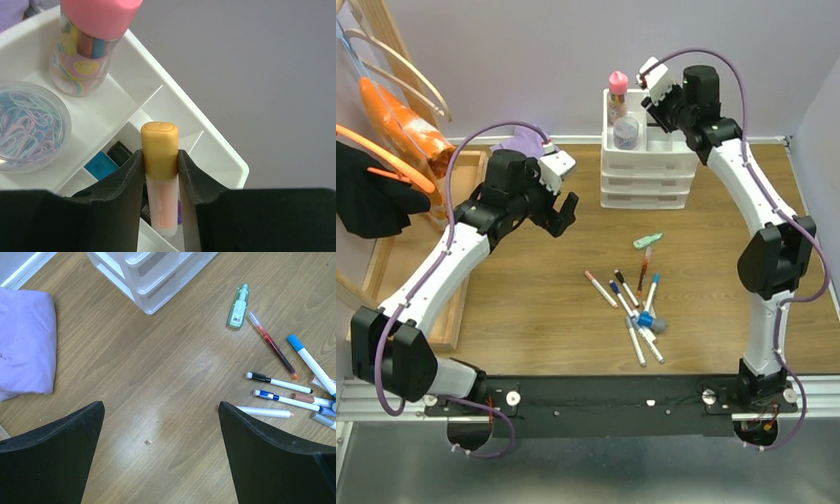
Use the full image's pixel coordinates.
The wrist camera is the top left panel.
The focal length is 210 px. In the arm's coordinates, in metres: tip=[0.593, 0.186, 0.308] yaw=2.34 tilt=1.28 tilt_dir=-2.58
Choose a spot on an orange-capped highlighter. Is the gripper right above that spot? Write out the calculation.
Orange-capped highlighter: at (160, 179)
Going straight down, the gripper lands at: (160, 154)
Offset right in the picture: about -0.003 m
Offset up in the picture: about -0.018 m
Picture right, in the arm's axes = (cos(yaw), sin(yaw)) = (cos(2.34), sin(2.34)) = (-0.696, 0.718)
Picture up, in the arm's axes = (-sin(yaw), cos(yaw)) = (-0.718, -0.696)
Move = offset right * picture right + offset up * picture up = -0.003 * (-0.696, 0.718) + (-0.018) * (-0.718, -0.696) = (0.015, 0.010) m
Goal = tip + move = (0.593, 0.186) + (0.015, 0.010) = (0.608, 0.196) m
Distance to move = sqrt(0.015^2 + 0.010^2) = 0.018 m
Lined up (within 0.02 m)? 0.018 < 0.02, so yes
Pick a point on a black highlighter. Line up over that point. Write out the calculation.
Black highlighter: at (120, 152)
Going straight down, the gripper lands at: (160, 154)
Offset right in the picture: about -0.009 m
Offset up in the picture: about 0.012 m
Picture right, in the arm's axes = (cos(yaw), sin(yaw)) = (cos(2.34), sin(2.34)) = (-0.696, 0.718)
Picture up, in the arm's axes = (-sin(yaw), cos(yaw)) = (-0.718, -0.696)
Move = offset right * picture right + offset up * picture up = -0.009 * (-0.696, 0.718) + 0.012 * (-0.718, -0.696) = (-0.002, -0.015) m
Goal = tip + move = (0.593, 0.186) + (-0.002, -0.015) = (0.591, 0.171) m
Distance to move = sqrt((-0.002)^2 + (-0.015)^2) = 0.015 m
Lined up already (within 0.02 m)? 0.015 < 0.02, so yes
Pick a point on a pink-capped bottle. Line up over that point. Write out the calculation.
Pink-capped bottle: at (92, 47)
Going straight down, the gripper lands at: (160, 154)
Offset right in the picture: about -0.057 m
Offset up in the picture: about 0.066 m
Picture right, in the arm's axes = (cos(yaw), sin(yaw)) = (cos(2.34), sin(2.34)) = (-0.696, 0.718)
Picture up, in the arm's axes = (-sin(yaw), cos(yaw)) = (-0.718, -0.696)
Move = offset right * picture right + offset up * picture up = -0.057 * (-0.696, 0.718) + 0.066 * (-0.718, -0.696) = (-0.008, -0.087) m
Goal = tip + move = (0.593, 0.186) + (-0.008, -0.087) = (0.585, 0.099) m
Distance to move = sqrt((-0.008)^2 + (-0.087)^2) = 0.087 m
Lined up already (within 0.02 m)? 0.087 >= 0.02, so no
